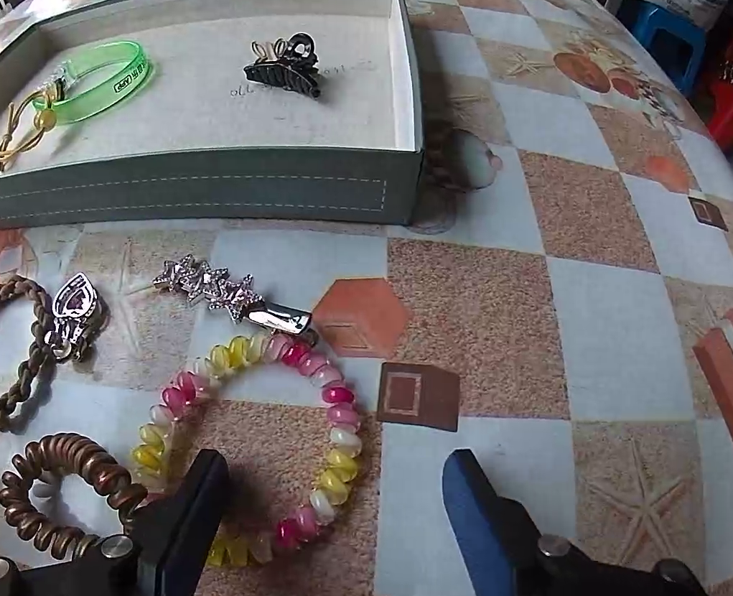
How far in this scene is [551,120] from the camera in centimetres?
22.0

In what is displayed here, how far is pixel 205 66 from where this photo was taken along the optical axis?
0.734 feet

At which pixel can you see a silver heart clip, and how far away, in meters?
[77, 308], 0.137 meters

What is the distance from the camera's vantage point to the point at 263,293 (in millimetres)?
149

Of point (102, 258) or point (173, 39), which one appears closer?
point (102, 258)

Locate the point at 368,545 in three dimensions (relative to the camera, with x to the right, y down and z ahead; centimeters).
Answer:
(0.2, 6.9, 11.0)

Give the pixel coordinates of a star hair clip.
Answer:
(222, 294)

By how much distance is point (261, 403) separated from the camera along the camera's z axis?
12.9cm

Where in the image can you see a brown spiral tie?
(57, 498)

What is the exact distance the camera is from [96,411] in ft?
0.401

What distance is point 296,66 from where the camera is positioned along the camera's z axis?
0.648 feet

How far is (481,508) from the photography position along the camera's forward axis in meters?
0.085

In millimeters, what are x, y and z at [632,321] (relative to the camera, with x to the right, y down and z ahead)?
(108, 6, 155)

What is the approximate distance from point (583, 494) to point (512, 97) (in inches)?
8.24

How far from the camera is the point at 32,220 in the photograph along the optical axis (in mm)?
157

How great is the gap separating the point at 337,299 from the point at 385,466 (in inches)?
2.29

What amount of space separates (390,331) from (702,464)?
134mm

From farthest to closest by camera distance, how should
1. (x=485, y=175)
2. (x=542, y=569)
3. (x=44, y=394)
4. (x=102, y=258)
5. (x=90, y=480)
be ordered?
1. (x=485, y=175)
2. (x=102, y=258)
3. (x=44, y=394)
4. (x=90, y=480)
5. (x=542, y=569)

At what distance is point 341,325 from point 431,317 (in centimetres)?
3.1

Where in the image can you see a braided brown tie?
(8, 355)
